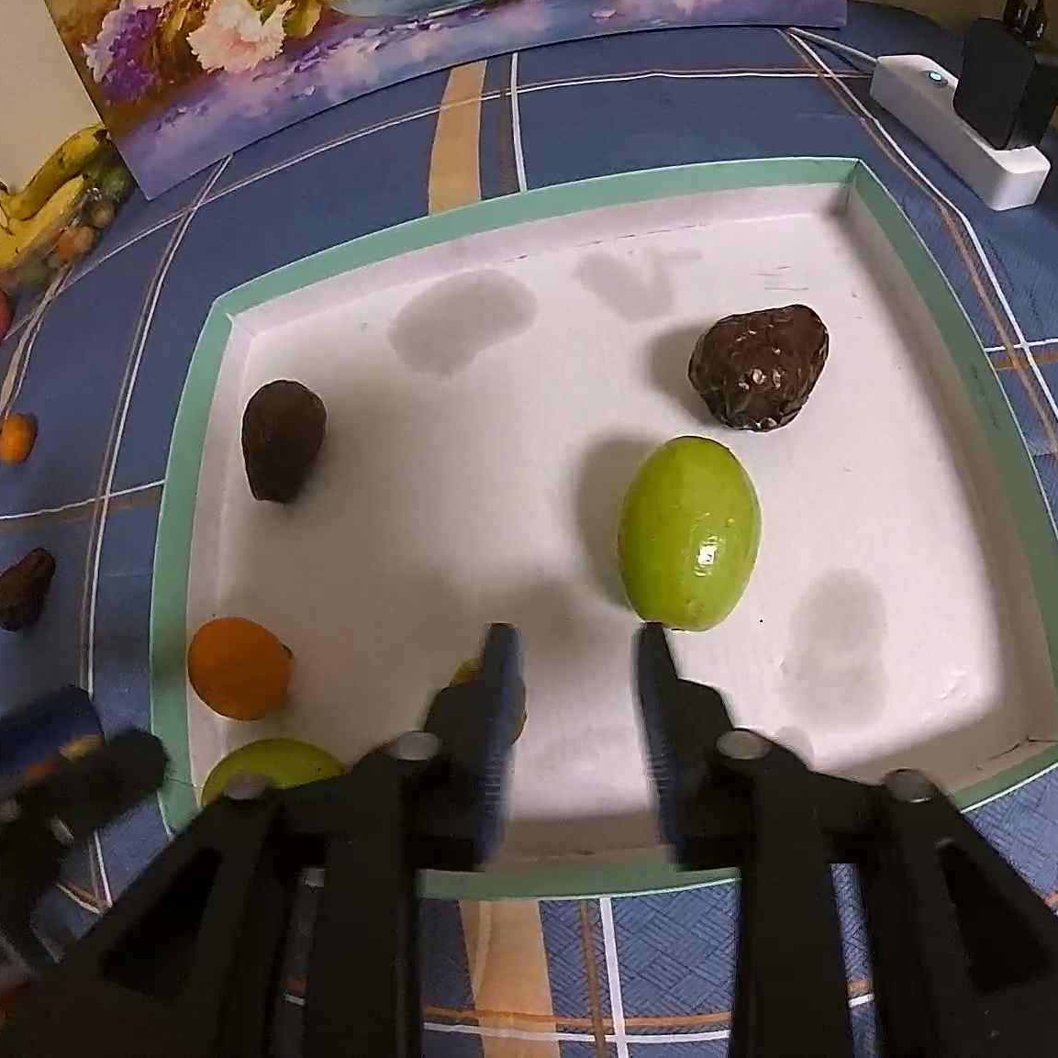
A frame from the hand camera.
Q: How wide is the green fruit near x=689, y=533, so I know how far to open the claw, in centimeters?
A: Probably around 3.6 centimeters.
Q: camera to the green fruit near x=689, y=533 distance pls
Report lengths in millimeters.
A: The depth is 132 millimeters.
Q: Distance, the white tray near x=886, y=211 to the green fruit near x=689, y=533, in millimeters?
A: Roughly 159 millimeters.
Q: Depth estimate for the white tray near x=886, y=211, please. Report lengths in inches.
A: It's about 6.9 inches away.
